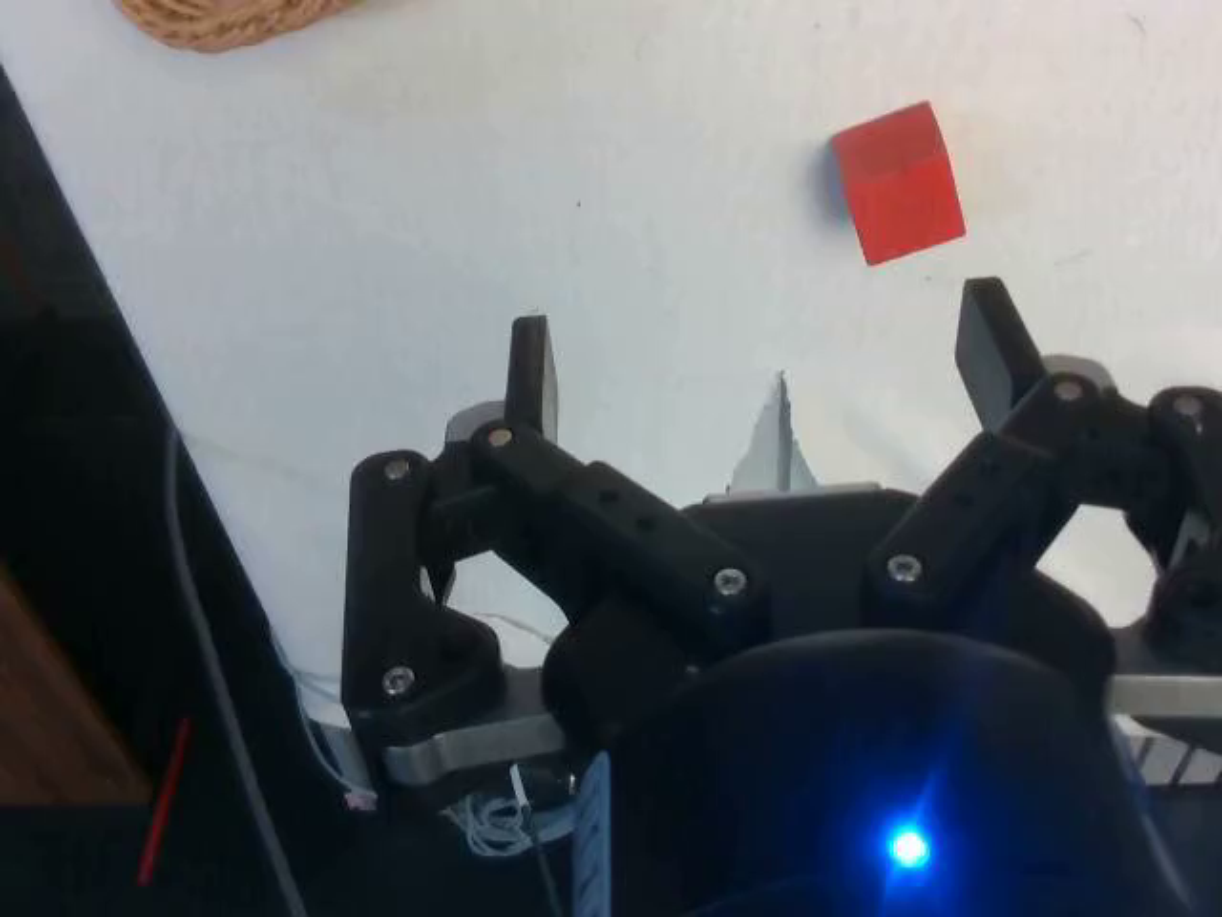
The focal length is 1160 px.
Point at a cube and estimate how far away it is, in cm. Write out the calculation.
Pixel: (898, 180)
Endpoints: (878, 119), (920, 250)
Apparent size = √((920 − 878)² + (250 − 119)²) = 138 px
Physical size ≈ 6.7 cm
Depth = focal length × physical size / apparent size = 1160 × 6.7 / 138 = 56.3 cm
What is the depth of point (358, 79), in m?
0.566
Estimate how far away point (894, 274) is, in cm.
64.3
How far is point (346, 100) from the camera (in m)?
0.573
